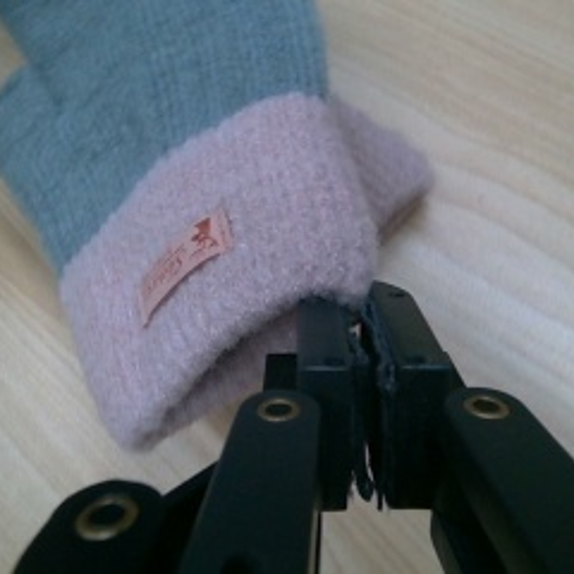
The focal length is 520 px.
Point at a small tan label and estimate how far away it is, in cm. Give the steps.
Pixel: (206, 242)
Endpoints: (140, 301), (228, 220)
Apparent size = √((228 − 140)² + (301 − 220)²) = 120 px
True size ≈ 2.8 cm
Depth = focal length × true size / apparent size = 520 × 2.8 / 120 = 12.1 cm
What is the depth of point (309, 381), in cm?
7.6
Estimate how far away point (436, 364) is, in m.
0.076
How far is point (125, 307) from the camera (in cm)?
12.3
